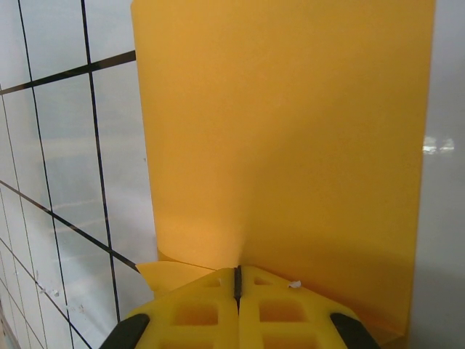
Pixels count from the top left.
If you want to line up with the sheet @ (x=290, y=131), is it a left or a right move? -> right
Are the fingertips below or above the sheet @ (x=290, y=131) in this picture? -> below
